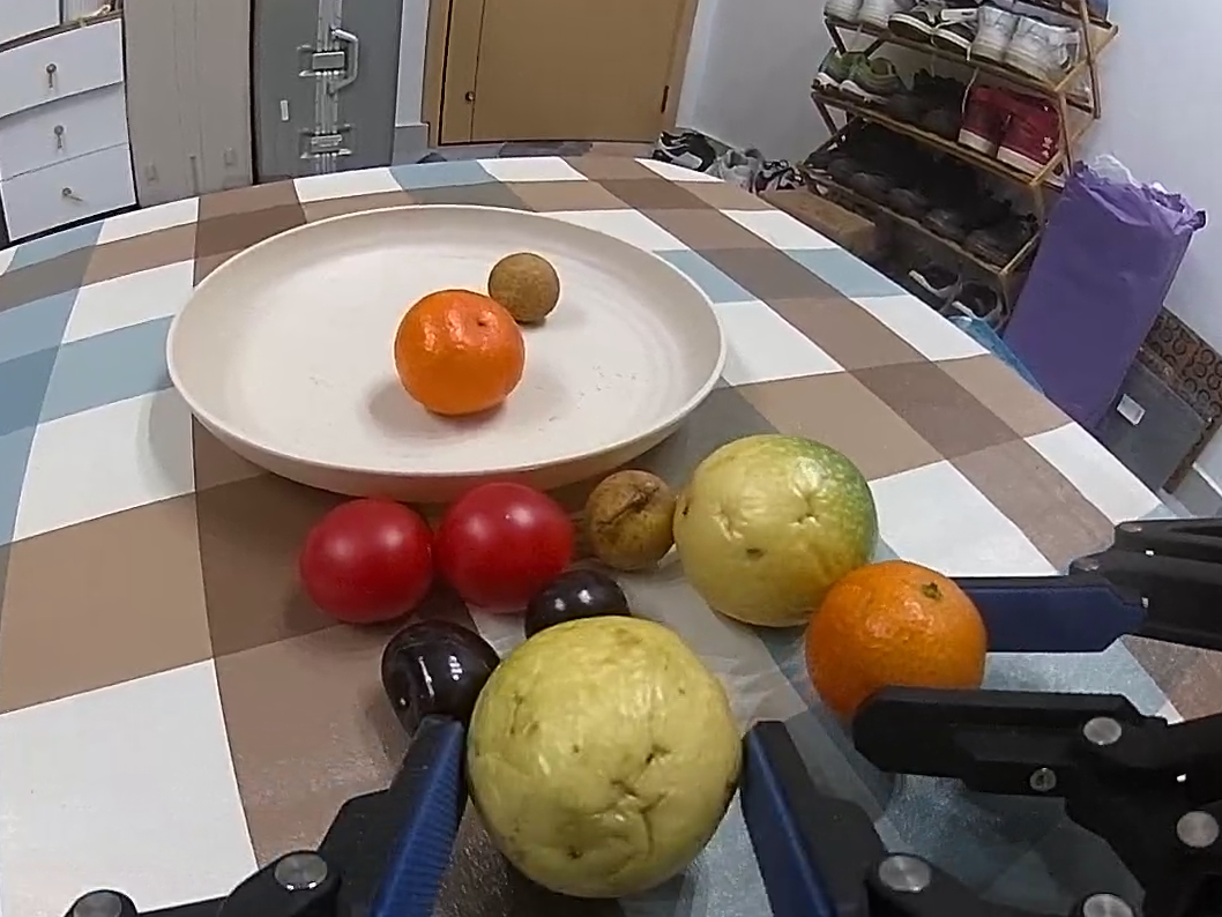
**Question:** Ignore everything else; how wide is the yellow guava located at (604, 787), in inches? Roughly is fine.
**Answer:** 2 inches, roughly.

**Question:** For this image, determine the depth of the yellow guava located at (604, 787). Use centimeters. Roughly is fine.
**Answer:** 10 centimeters or so.

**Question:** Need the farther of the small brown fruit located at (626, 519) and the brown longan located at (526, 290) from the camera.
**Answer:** The brown longan is the more distant one.

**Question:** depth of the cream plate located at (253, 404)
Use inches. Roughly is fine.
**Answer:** 8 inches.

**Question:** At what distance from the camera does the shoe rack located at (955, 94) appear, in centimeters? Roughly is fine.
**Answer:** Looks like 122 centimeters.

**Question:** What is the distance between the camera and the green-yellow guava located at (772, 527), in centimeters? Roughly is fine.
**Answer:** About 15 centimeters from the camera.

